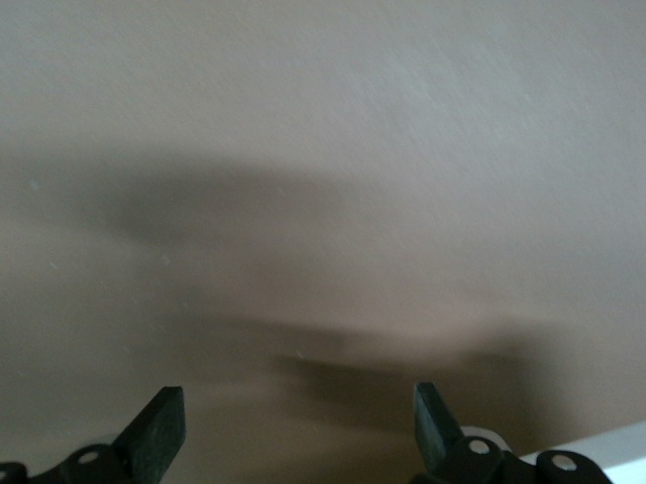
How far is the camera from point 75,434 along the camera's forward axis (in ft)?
0.670

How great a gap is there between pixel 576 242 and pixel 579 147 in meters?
0.044

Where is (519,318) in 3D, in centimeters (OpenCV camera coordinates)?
(9.6, 3.6, 19.2)

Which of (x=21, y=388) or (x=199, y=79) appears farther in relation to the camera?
(x=21, y=388)

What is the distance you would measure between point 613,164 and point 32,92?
25.1cm

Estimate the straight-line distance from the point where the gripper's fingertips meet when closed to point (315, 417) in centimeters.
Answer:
4.9

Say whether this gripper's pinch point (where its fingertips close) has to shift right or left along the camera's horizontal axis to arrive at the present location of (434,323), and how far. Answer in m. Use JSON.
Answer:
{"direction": "right", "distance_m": 0.064}

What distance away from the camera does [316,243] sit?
0.590 feet

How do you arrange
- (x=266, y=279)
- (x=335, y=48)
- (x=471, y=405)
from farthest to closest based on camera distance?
1. (x=471, y=405)
2. (x=266, y=279)
3. (x=335, y=48)

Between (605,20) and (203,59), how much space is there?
164 mm

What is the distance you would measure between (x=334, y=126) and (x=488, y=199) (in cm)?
7.6

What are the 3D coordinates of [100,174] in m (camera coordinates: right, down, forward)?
(-0.098, -0.031, 0.169)

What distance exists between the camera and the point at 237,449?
0.209 m

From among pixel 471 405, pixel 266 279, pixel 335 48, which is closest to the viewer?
pixel 335 48

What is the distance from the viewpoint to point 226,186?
0.564 feet

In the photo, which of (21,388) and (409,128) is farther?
(21,388)

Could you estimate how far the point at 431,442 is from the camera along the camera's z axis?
124 millimetres

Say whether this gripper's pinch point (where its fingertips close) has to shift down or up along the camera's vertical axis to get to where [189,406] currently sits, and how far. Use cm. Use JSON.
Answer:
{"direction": "down", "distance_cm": 2.1}

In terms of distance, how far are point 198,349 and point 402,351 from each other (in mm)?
101

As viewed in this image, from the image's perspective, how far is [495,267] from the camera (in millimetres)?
185

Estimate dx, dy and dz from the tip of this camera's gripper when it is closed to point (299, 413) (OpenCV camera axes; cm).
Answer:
(-0.4, 2.5, 4.0)

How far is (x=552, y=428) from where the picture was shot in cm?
21.0

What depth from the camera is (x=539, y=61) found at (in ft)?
0.529

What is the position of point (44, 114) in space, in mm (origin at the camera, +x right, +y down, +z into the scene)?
(-118, -55, 162)

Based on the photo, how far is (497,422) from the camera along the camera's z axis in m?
0.208

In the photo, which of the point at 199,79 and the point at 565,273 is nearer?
the point at 199,79

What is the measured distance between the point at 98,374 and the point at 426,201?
182 millimetres
